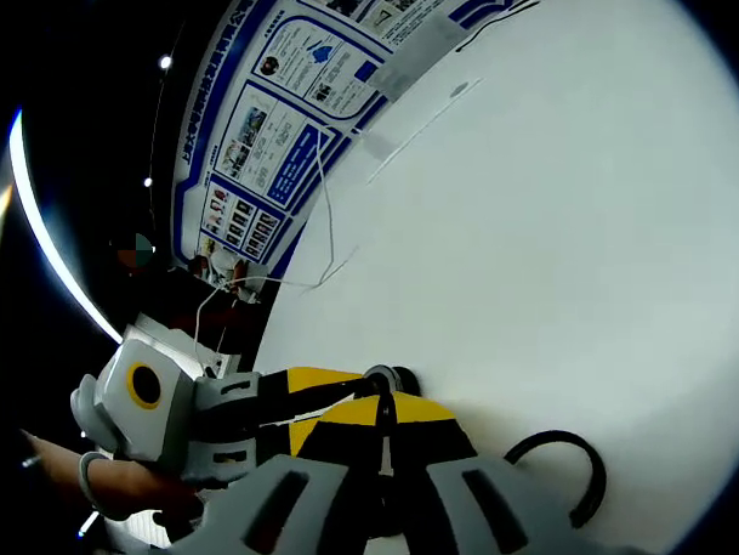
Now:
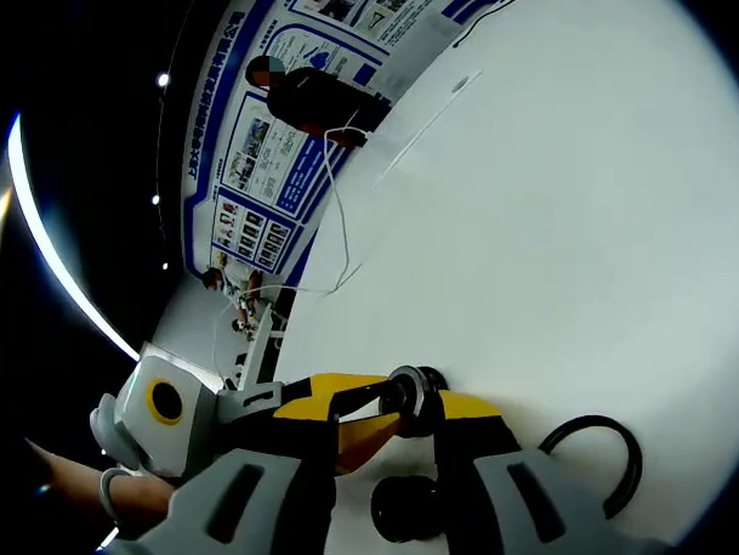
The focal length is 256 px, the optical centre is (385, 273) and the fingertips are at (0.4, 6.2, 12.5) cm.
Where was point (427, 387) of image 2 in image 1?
[400, 387]
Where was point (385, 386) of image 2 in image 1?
[359, 384]
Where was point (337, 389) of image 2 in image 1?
[313, 383]
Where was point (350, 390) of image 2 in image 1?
[325, 385]
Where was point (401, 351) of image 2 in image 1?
[379, 349]
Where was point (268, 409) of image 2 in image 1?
[246, 401]
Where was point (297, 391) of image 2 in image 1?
[274, 383]
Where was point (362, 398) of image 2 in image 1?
[336, 394]
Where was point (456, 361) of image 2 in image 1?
[431, 363]
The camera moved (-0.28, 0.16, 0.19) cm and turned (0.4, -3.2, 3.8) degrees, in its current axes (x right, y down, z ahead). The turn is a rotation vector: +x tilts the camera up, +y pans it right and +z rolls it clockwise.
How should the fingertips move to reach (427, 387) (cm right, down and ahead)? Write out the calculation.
In image 1: (400, 387)
Lens distortion: small
With the camera's turn undone = (400, 387) rotated by (-0.4, 3.2, -3.8) degrees = (422, 388)
Shift in x = 422 − 427 = -5 px, too small to triangulate
Estimated depth ≈ 12.2 cm
Right of the camera ≈ 2.2 cm
Down from the camera ≈ 5.9 cm
Offset = (right, down, depth) − fingertips = (2.2, 5.9, 12.2) − (0.4, 6.2, 12.5) = (1.8, -0.3, -0.3) cm
Is that point where the fingertips would close? yes
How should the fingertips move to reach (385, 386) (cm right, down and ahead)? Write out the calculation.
In image 1: (359, 384)
Lens distortion: small
With the camera's turn undone = (359, 384) rotated by (-0.4, 3.2, -3.8) degrees = (381, 387)
Shift in x = 381 − 385 = -4 px, too small to triangulate
Estimated depth ≈ 13.8 cm
Right of the camera ≈ 0.0 cm
Down from the camera ≈ 6.6 cm
Offset = (right, down, depth) − fingertips = (0.0, 6.6, 13.8) − (0.4, 6.2, 12.5) = (-0.4, 0.4, 1.3) cm
Is that point where the fingertips would close? maybe
